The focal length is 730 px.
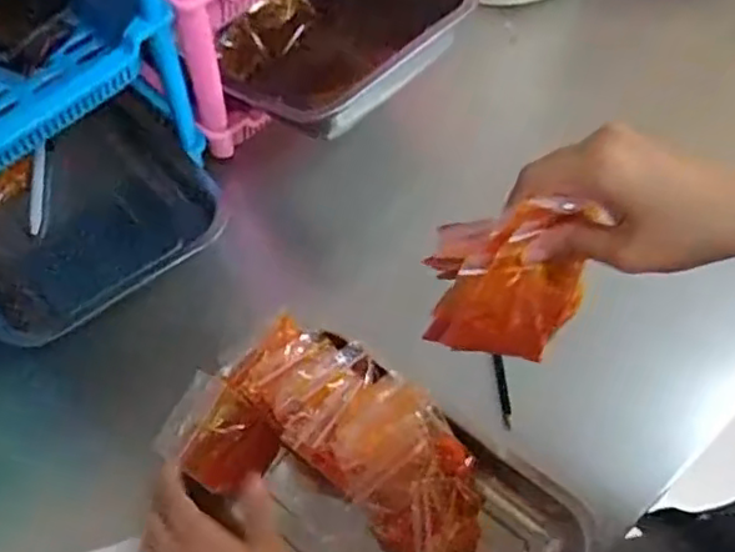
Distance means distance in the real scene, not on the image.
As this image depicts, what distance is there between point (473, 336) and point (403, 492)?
0.155 metres

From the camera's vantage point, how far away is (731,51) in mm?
1105

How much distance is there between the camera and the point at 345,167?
84.2 centimetres

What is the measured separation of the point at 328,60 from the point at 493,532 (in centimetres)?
50.2

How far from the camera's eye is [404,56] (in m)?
0.625

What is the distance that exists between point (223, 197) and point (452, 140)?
0.906ft

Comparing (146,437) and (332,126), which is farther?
(146,437)

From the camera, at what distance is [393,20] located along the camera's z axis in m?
0.786

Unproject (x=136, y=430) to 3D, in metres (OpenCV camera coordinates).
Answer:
(-0.270, 0.183, 0.819)

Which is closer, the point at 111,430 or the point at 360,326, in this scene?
the point at 111,430

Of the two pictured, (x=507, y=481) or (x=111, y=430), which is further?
(x=111, y=430)

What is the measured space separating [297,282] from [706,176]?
0.562 m

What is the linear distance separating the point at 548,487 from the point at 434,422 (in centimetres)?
10.3

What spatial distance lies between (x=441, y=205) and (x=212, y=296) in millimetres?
292

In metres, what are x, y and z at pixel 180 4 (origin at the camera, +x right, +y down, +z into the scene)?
(-0.138, -0.191, 0.570)

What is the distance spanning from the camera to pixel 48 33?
62.0cm

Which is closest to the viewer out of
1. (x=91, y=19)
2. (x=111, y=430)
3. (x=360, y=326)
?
(x=91, y=19)

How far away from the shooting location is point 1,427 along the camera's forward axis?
0.712 meters

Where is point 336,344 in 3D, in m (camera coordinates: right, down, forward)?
(-0.027, 0.060, 0.599)

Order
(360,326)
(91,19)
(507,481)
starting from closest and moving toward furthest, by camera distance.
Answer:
(507,481)
(91,19)
(360,326)

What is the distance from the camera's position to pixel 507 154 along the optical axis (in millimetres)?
939

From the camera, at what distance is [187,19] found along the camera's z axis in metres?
0.594

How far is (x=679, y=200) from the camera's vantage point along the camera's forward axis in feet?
1.209
